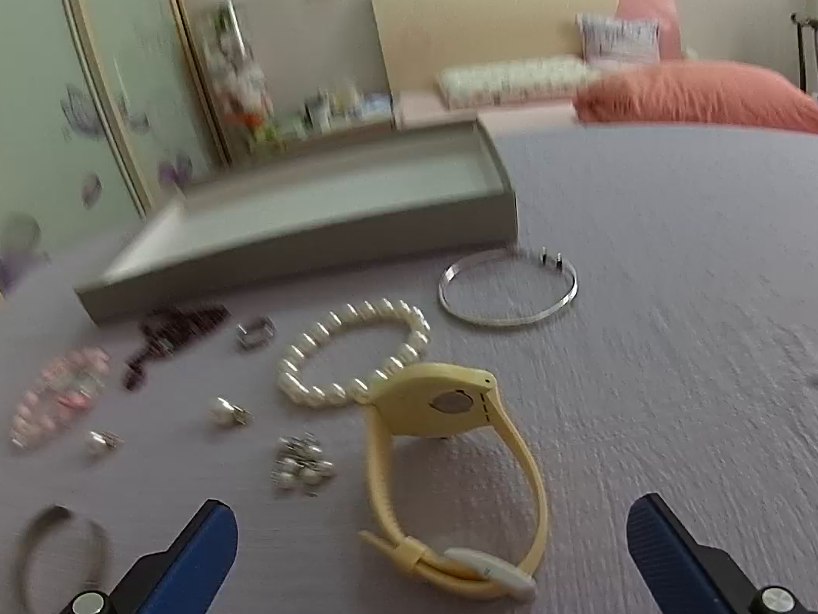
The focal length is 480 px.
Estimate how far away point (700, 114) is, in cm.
95.8
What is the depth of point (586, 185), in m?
0.348
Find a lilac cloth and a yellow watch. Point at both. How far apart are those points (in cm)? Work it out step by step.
Lilac cloth: pixel (785, 347), depth ≈ 19.1 cm
Yellow watch: pixel (426, 398), depth ≈ 16.7 cm
Difference across the image ≈ 18.1 cm
Depth difference = 19.1 - 16.7 = 2.4 cm
Straight-line distance = √(difference across the image² + depth difference²) = √(18.1² + 2.4²) = 18.3 cm
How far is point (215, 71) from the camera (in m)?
1.653
